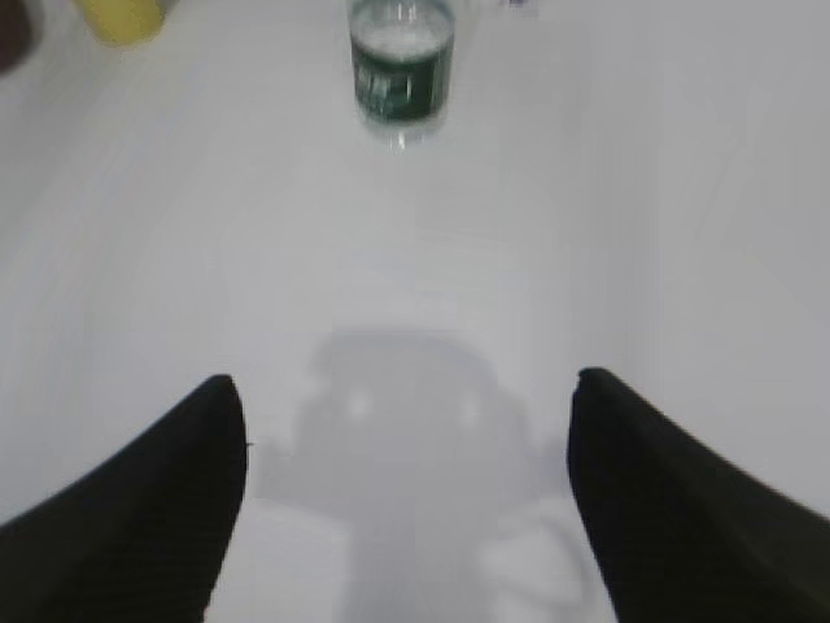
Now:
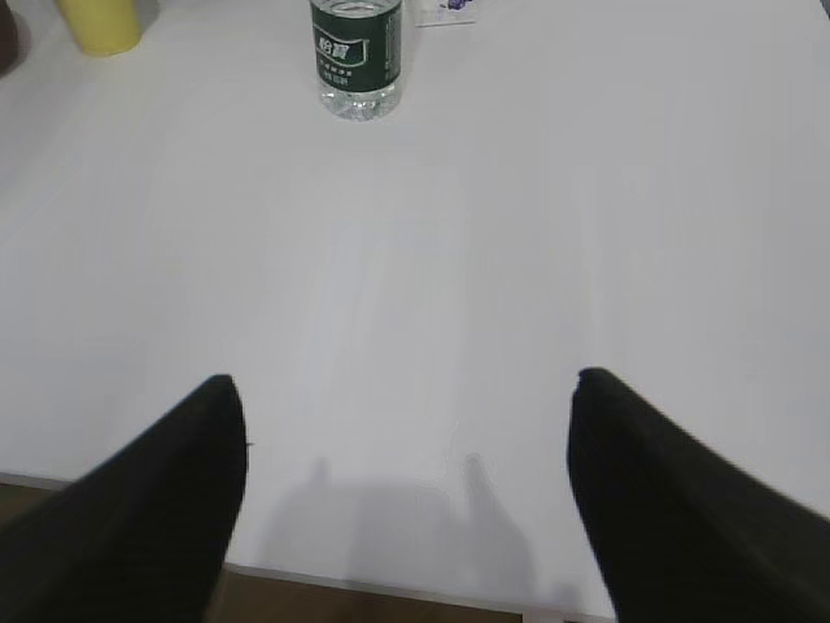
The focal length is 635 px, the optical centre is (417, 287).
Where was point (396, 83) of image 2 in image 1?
[442, 108]
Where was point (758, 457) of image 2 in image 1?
hidden
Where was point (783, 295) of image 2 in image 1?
out of view
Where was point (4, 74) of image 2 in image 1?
[16, 63]
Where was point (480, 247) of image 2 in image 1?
[521, 320]
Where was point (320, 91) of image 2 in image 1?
[358, 111]
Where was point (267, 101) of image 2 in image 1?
[299, 115]
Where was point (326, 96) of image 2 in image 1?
[364, 118]
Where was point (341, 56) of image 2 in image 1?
[382, 88]
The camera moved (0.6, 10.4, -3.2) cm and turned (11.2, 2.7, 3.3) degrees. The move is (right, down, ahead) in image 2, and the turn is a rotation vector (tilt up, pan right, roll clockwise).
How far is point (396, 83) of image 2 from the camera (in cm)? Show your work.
Match in image 1: (442, 108)
Lens distortion: small
Corrected for the turn = (442, 108) rotated by (-11.2, -2.7, -3.3) degrees = (405, 236)
Parallax in y = 236 - 83 = 153 px
Pixels from centre = 236 - 287 = -51 px
Depth = (focal length * move down - pixels from centre * move ahead) / parallax = (635 * 10.4 - (-51) * (-3.2)) / 153 = (6604 - 163.2) / 153 = 6440.8 / 153 = 42.1 cm
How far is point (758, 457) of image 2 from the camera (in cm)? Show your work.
Match in image 1: hidden, so can't triangulate
Estimated depth ~ 29.4 cm
